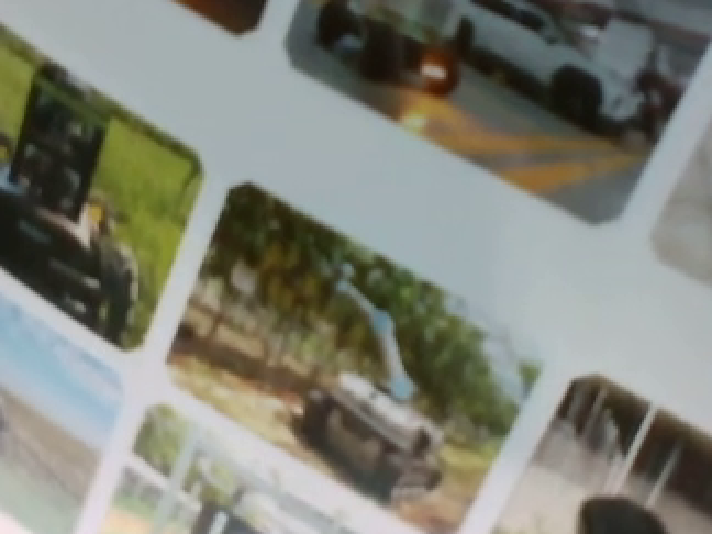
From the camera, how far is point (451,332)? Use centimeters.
13.9 centimeters
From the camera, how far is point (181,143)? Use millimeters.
150 millimeters
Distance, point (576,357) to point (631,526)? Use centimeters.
2.7 centimeters
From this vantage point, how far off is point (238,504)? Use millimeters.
157 millimeters
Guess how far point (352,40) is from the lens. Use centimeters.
13.6 centimeters
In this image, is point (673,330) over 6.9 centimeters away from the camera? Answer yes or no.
yes
